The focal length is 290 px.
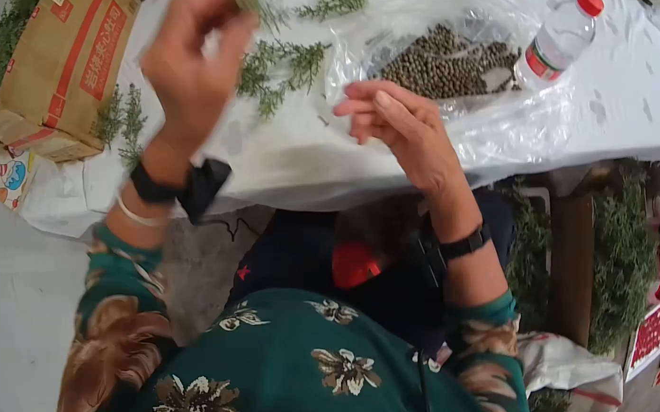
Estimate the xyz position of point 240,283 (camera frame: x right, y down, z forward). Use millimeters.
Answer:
(-178, 158, 548)

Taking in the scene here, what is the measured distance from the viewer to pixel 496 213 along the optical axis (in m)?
0.375

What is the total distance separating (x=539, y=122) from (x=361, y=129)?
296 millimetres

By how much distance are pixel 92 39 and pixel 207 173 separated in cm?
45.3

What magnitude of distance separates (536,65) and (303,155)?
35.2 cm

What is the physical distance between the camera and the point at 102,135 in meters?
0.423

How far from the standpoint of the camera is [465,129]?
355 mm

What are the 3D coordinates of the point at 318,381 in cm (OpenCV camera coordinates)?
(-1.0, 14.6, 20.9)

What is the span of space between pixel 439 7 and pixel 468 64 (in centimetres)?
11.5

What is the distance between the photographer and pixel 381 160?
37.7cm

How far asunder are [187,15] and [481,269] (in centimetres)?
36.4

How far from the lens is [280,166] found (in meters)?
0.389

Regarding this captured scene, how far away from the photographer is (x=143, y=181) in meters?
0.221

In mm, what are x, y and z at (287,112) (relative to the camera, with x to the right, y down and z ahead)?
(-62, -133, 398)

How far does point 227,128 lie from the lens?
0.406m

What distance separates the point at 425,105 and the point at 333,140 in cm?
15.4

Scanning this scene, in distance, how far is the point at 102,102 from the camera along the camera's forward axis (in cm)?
41.0

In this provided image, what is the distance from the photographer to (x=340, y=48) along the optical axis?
363 millimetres
